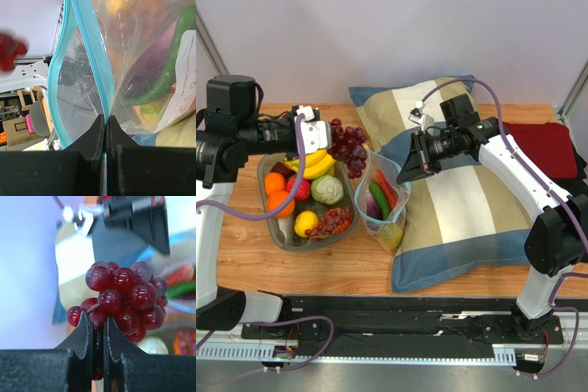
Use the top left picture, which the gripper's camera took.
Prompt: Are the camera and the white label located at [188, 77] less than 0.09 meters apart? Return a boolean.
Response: False

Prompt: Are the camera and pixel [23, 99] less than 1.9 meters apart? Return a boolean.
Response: False

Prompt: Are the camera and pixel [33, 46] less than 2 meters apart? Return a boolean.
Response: True

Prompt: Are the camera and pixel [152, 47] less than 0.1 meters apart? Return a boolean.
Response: False

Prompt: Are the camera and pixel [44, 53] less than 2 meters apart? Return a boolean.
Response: True

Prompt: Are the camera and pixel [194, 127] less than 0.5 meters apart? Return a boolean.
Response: True

